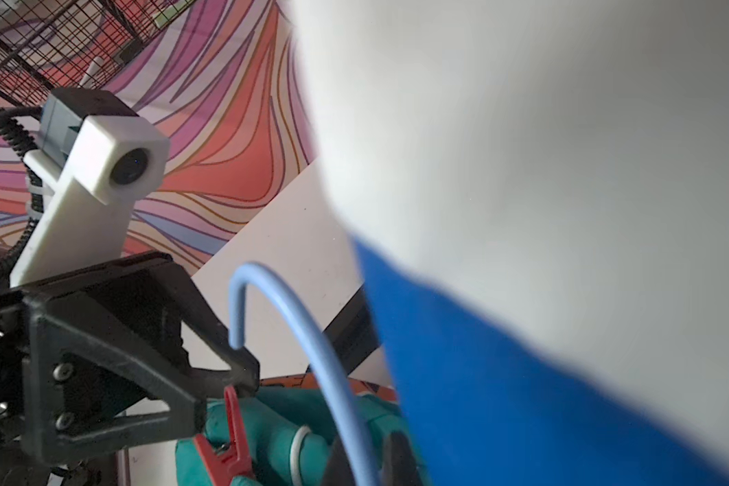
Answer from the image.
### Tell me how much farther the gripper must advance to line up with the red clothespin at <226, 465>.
Along the tool axis, the red clothespin at <226, 465> sits beyond the tool tip by 61 mm.

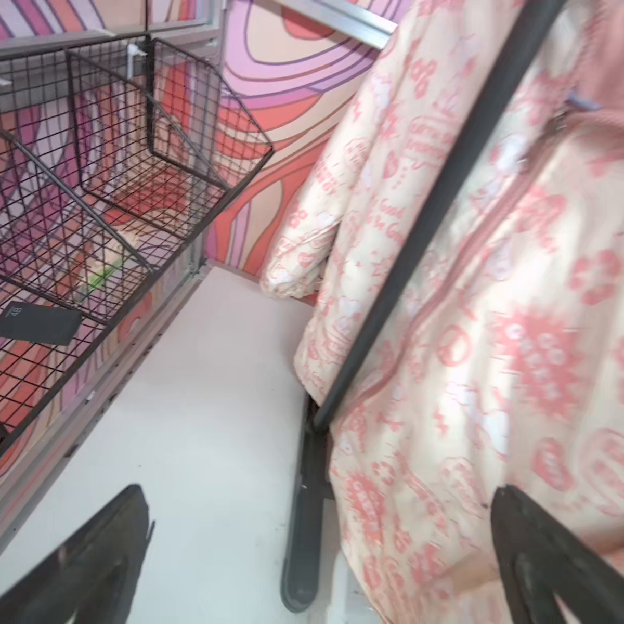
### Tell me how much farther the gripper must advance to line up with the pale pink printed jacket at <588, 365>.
Along the tool axis, the pale pink printed jacket at <588, 365> sits beyond the tool tip by 96 mm.

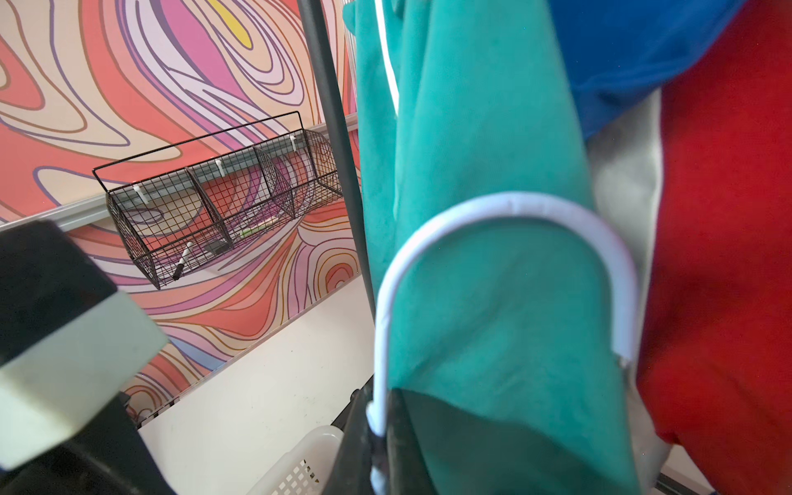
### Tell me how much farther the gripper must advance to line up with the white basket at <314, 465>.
Along the tool axis, the white basket at <314, 465> sits beyond the tool tip by 159 mm.

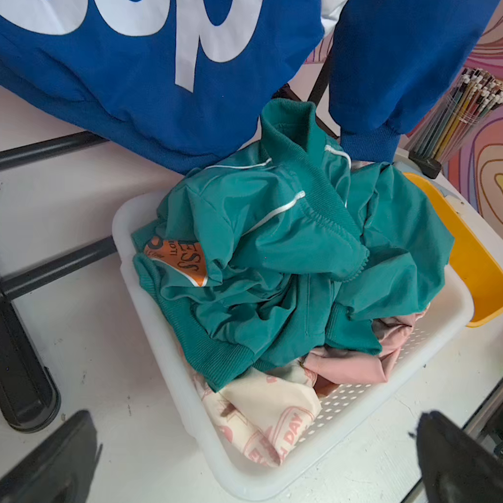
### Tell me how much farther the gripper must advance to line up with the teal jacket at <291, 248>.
Along the tool axis, the teal jacket at <291, 248> sits beyond the tool tip by 164 mm.

